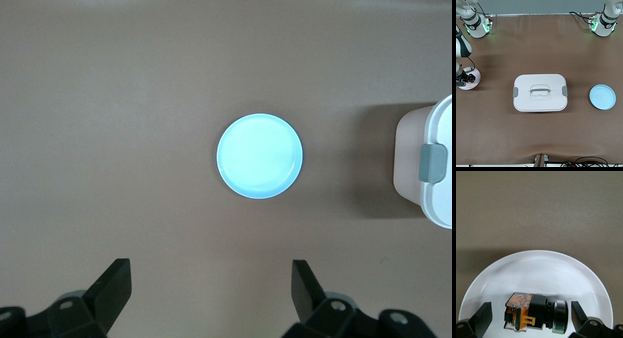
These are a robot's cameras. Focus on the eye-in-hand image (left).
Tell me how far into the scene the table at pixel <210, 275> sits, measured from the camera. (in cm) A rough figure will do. roughly 66 cm
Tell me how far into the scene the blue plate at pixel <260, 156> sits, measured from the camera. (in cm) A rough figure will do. roughly 61 cm
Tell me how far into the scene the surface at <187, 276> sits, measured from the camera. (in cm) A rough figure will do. roughly 66 cm
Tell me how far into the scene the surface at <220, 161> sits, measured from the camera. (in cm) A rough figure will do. roughly 60 cm
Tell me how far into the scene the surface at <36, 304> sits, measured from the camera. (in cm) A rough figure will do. roughly 68 cm
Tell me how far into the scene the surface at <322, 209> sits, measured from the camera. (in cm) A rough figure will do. roughly 63 cm
